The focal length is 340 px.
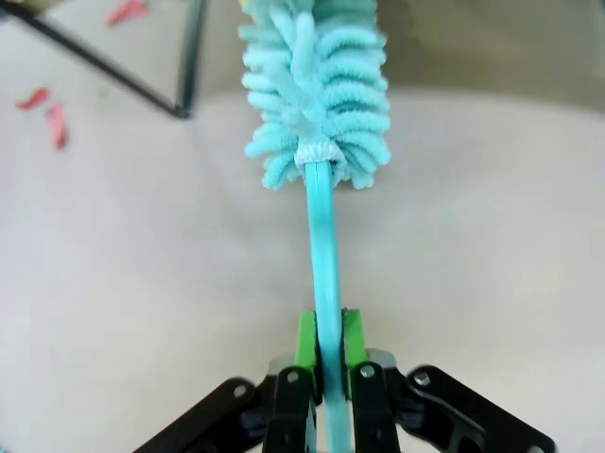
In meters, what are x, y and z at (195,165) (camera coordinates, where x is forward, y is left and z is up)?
(0.224, 0.076, 0.046)

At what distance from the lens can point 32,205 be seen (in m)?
0.242

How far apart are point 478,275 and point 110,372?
28.9cm

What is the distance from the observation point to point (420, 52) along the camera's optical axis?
209 mm

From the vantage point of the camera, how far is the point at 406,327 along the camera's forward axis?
0.210m

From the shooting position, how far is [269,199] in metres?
0.219

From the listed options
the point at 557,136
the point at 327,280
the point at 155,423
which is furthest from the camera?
the point at 155,423

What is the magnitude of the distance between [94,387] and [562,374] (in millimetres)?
386

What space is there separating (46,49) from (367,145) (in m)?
0.349

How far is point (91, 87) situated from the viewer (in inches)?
9.25

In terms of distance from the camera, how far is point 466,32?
0.205 m

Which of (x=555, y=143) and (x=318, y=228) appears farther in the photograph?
(x=555, y=143)

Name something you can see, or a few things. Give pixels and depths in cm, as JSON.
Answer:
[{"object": "duster", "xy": [317, 85], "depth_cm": 13.4}, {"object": "shelf", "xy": [184, 57], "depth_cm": 22.5}, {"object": "table", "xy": [143, 284], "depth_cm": 22.9}]

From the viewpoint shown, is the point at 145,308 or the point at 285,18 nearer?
the point at 285,18

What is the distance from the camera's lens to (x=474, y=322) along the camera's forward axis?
20.5 cm

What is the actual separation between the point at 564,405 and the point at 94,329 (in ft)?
1.276

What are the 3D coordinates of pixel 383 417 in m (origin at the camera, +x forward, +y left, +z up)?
(0.079, -0.020, -0.048)

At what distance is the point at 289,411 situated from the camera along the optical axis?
0.087 metres
